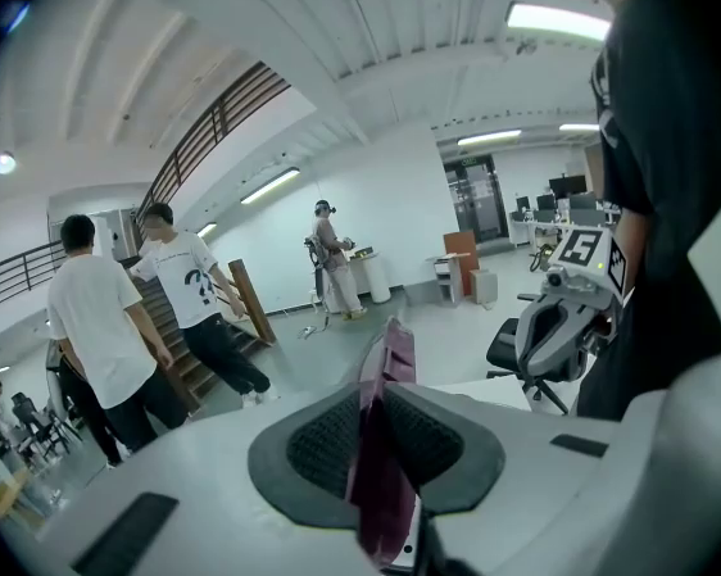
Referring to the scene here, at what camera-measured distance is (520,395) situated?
409 millimetres

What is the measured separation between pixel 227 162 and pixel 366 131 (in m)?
2.01

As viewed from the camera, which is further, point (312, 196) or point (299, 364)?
point (312, 196)

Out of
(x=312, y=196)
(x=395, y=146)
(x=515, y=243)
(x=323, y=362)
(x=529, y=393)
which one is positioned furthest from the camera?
(x=515, y=243)

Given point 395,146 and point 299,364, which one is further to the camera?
point 395,146

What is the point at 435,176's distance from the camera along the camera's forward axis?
252.2 cm

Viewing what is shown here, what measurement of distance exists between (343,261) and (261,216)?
7.095 feet

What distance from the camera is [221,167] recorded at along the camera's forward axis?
77.47 inches

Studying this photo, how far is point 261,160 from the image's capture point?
7.137ft

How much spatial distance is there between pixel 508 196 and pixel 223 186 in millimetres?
6315

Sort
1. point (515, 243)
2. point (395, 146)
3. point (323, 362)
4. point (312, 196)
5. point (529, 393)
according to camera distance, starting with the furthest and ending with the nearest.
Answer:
1. point (515, 243)
2. point (312, 196)
3. point (395, 146)
4. point (323, 362)
5. point (529, 393)

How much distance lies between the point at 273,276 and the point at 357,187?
2364 mm

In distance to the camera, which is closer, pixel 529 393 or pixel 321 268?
pixel 529 393

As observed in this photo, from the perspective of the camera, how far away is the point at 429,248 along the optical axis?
287.8cm

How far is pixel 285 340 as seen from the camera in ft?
8.64

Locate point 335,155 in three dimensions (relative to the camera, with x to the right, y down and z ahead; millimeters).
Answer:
(-415, -2128, 2760)

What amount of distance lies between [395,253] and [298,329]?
194.9 cm

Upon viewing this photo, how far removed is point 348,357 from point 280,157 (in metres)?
2.96

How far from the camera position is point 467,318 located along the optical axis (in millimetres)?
2219

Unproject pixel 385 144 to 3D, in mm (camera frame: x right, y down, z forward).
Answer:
(361, -2182, 2527)

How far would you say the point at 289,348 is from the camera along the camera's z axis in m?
2.37

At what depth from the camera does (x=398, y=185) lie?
106.04 inches

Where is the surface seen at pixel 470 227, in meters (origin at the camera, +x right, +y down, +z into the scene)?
(3.059, -1.708, 4.841)
